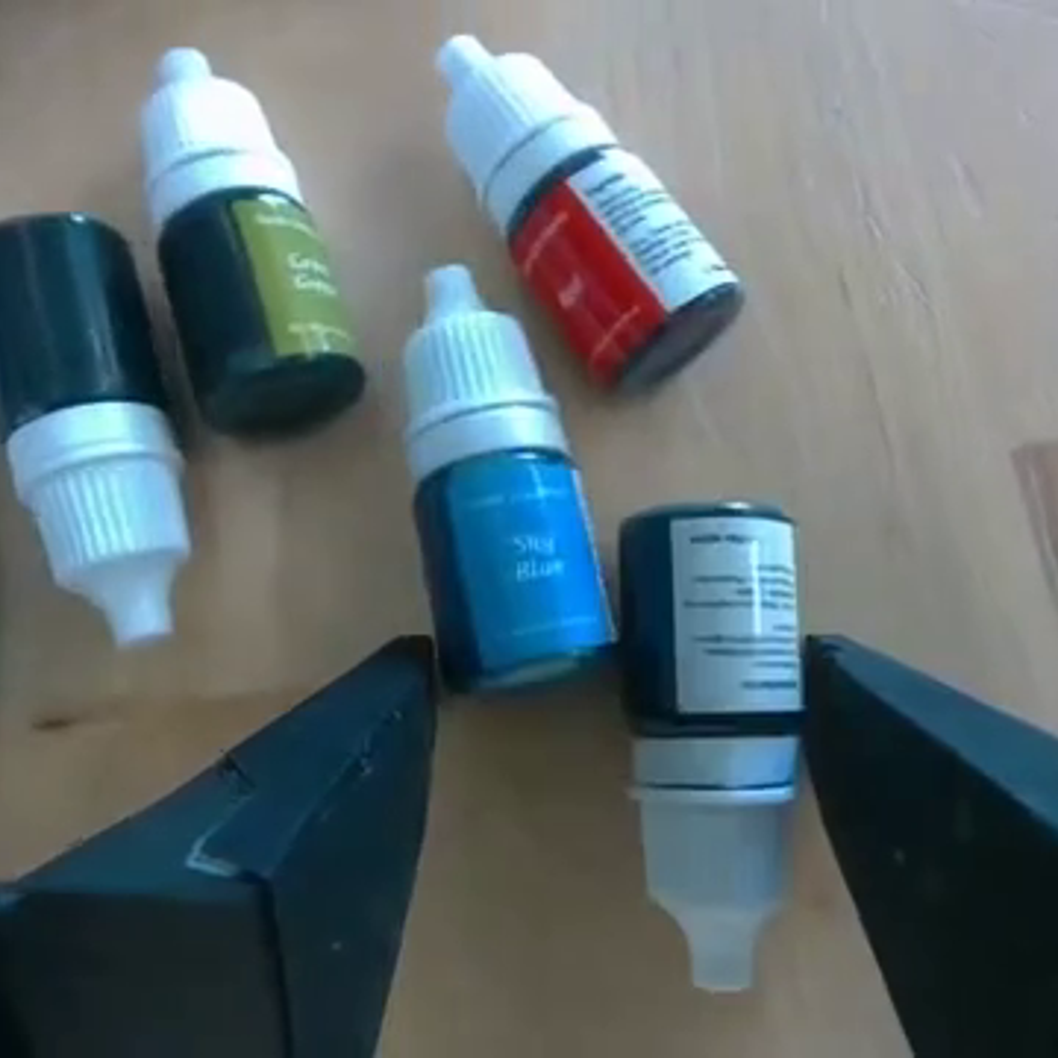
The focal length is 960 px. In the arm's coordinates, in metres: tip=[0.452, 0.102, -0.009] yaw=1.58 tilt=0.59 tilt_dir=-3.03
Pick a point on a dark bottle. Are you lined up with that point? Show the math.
Dark bottle: pixel (715, 662)
Spot straight below the gripper: (642, 691)
Error right in the picture ≈ 0.007 m
Error up in the picture ≈ 0.002 m
Picture right, in the arm's axes = (cos(yaw), sin(yaw)) = (cos(1.58), sin(1.58)) = (-0.009, 1.000)
Picture up, in the arm's axes = (-sin(yaw), cos(yaw)) = (-1.000, -0.009)
Move = error right × picture right + error up × picture up = 0.007 × (-0.009, 1.000) + 0.002 × (-1.000, -0.009) = (-0.002, 0.007) m
Target = tip + move = (0.452, 0.102) + (-0.002, 0.007) = (0.450, 0.109) m
Distance to move = √((-0.002)² + 0.007²) = 0.007 m
Lined up (within 0.02 m)? 0.007 < 0.02, so yes
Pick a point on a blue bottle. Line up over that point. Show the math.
Blue bottle: pixel (504, 545)
Spot straight below the gripper: (642, 691)
Error right in the picture ≈ -0.014 m
Error up in the picture ≈ 0.013 m
Picture right, in the arm's axes = (cos(yaw), sin(yaw)) = (cos(1.58), sin(1.58)) = (-0.009, 1.000)
Picture up, in the arm's axes = (-sin(yaw), cos(yaw)) = (-1.000, -0.009)
Move = error right × picture right + error up × picture up = -0.014 × (-0.009, 1.000) + 0.013 × (-1.000, -0.009) = (-0.013, -0.014) m
Target = tip + move = (0.452, 0.102) + (-0.013, -0.014) = (0.439, 0.088) m
Distance to move = √((-0.013)² + (-0.014)²) = 0.019 m
Lined up to begin with (within 0.02 m)? 0.019 < 0.02, so yes
